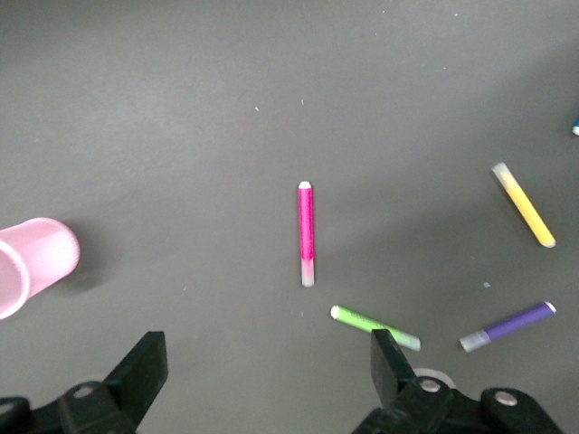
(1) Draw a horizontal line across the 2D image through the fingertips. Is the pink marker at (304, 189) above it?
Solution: Yes.
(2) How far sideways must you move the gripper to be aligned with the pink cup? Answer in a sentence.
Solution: The TCP must translate sideways to align with the pink cup, by 267 millimetres to the left.
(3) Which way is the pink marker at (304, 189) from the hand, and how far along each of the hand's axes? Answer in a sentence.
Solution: Getting the fingertips onto the pink marker at (304, 189) requires moving 25 millimetres to the right, 77 millimetres up and 274 millimetres forward.
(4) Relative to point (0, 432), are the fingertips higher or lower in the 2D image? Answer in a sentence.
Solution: The fingertips are higher in the 2D image.
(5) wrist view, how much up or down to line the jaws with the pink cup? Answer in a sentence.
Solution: The up/down move of the end effector in its own frame that lines it up with the pink cup is 13 millimetres up.
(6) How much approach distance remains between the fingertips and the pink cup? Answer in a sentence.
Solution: Counting only the direction the gripper points, the pink cup is ahead of the jaw tips by 218 millimetres.
